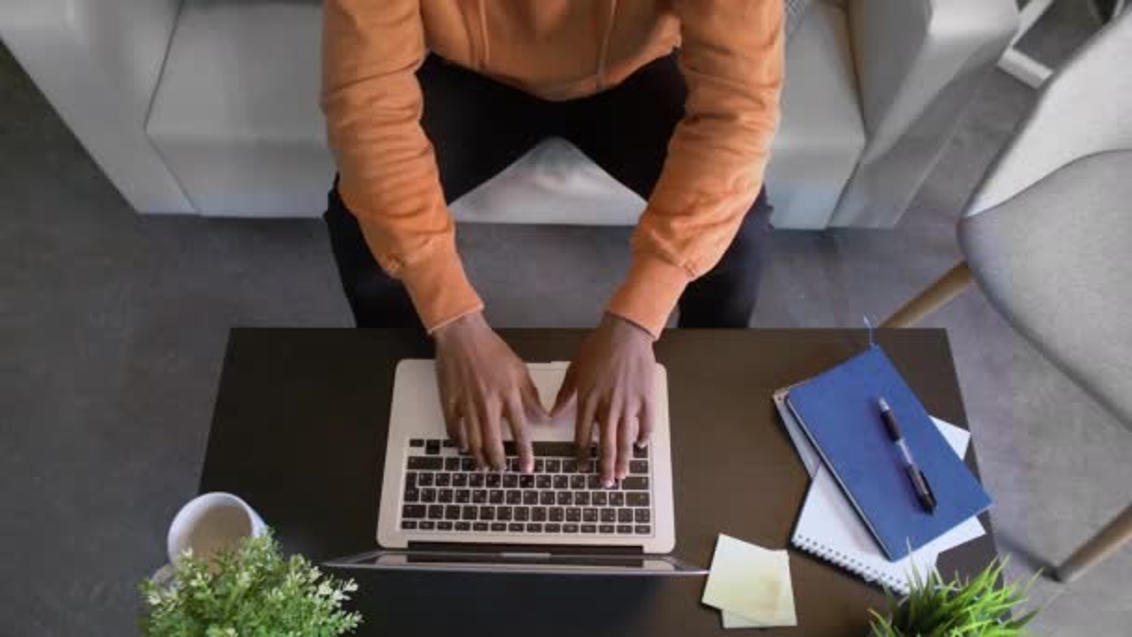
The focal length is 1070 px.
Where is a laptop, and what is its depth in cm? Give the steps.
Pixel: (518, 501)
Edge pixels: (384, 479), (671, 513)
Size in the image = √((671 − 384)² + (513 − 479)²) = 289 px
True size ≈ 31.8 cm
Distance from the camera = focal length × true size / size in the image = 1070 × 31.8 / 289 = 117.7 cm
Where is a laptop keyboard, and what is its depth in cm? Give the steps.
Pixel: (522, 494)
Edge pixels: (404, 488), (650, 500)
Size in the image = √((650 − 404)² + (500 − 488)²) = 246 px
True size ≈ 27.2 cm
Distance from the camera = focal length × true size / size in the image = 1070 × 27.2 / 246 = 118.3 cm
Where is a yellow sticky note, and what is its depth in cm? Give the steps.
Pixel: (751, 585)
Edge pixels: (715, 550), (794, 624)
Size in the image = √((794 − 715)² + (624 − 550)²) = 108 px
True size ≈ 11.6 cm
Distance from the camera = focal length × true size / size in the image = 1070 × 11.6 / 108 = 114.9 cm
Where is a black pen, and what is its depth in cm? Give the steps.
Pixel: (907, 457)
Edge pixels: (879, 399), (933, 511)
Size in the image = √((933 − 879)² + (511 − 399)²) = 124 px
True size ≈ 13.7 cm
Distance from the camera = focal length × true size / size in the image = 1070 × 13.7 / 124 = 118.2 cm
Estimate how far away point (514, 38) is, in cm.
138.2
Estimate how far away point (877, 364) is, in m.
1.277
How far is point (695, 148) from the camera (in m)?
1.294
